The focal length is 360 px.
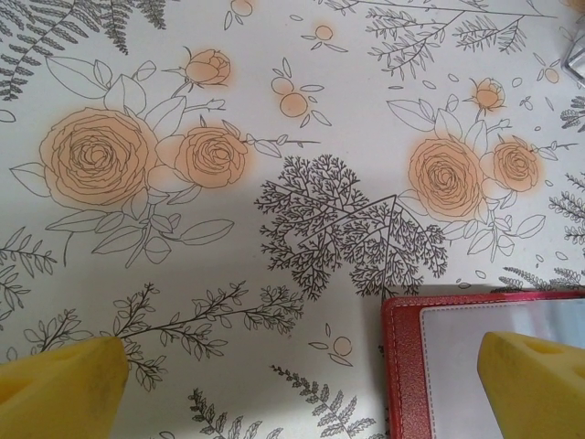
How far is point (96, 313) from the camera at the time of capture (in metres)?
0.121

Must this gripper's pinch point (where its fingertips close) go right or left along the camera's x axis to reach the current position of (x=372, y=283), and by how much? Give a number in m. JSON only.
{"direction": "right", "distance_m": 0.030}

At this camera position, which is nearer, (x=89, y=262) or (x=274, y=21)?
(x=89, y=262)

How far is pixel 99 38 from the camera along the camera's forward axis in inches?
5.60

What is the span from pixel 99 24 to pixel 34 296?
10.9 centimetres

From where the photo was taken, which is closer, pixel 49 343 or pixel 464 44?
pixel 49 343

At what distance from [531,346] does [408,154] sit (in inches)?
3.95

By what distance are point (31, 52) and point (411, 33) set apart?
0.169 metres

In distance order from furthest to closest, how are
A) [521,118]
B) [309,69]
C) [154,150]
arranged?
[521,118], [309,69], [154,150]

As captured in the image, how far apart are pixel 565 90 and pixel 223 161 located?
193 mm

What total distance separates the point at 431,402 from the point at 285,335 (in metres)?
0.063

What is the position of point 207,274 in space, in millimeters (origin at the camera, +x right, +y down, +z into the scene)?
(-33, 20, 132)

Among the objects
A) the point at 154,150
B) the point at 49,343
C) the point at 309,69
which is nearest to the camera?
the point at 49,343

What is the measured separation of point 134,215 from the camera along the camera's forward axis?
0.131m

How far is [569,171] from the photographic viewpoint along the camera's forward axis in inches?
7.24

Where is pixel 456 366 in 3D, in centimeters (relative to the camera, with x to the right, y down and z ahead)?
(6.4, 5.9, 14.2)

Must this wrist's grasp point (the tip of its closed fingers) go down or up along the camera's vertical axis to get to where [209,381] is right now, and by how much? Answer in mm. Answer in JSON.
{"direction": "down", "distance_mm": 22}

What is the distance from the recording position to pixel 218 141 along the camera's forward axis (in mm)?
144

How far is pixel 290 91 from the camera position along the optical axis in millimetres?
157

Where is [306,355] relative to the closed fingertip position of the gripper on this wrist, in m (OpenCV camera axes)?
(0.002, 0.017, 0.040)

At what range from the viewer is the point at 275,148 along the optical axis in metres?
0.149

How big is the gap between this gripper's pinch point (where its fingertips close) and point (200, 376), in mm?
51

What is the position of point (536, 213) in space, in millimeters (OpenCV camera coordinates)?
(118, -3, 173)

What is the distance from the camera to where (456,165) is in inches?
6.62

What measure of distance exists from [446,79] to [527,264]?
99 millimetres

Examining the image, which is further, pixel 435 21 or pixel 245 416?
pixel 435 21

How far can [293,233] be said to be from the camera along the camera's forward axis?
143 mm
